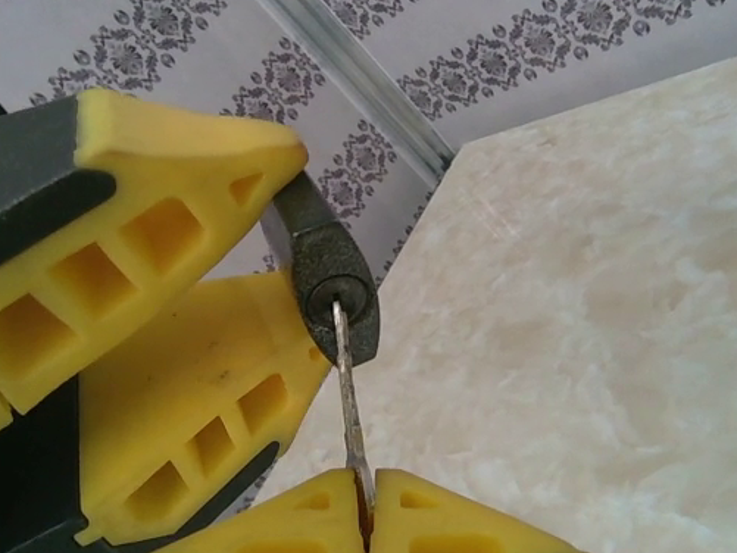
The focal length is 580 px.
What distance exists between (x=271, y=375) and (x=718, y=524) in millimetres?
253

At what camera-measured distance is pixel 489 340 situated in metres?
0.455

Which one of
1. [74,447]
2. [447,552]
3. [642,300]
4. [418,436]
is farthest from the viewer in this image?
[418,436]

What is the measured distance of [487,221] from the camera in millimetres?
564

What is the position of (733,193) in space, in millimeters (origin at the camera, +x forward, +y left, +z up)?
(379, -237, 54)

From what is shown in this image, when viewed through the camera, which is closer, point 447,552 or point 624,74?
point 447,552

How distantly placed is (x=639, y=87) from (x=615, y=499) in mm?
401

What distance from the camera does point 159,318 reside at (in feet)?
0.403

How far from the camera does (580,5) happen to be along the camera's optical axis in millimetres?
517

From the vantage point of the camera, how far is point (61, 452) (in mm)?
101

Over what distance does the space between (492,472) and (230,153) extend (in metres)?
0.334

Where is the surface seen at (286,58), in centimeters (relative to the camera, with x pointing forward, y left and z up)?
(67.0, 9.6, 25.3)

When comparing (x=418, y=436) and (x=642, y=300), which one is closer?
(x=642, y=300)

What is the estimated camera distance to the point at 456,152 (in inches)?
30.07

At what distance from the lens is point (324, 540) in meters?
0.069

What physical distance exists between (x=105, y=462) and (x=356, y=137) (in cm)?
66.0

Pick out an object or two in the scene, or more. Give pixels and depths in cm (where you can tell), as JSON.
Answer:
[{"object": "keyhole", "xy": [333, 311], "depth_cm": 9.5}, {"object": "key", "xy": [350, 396]}]

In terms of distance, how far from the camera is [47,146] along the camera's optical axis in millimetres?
81
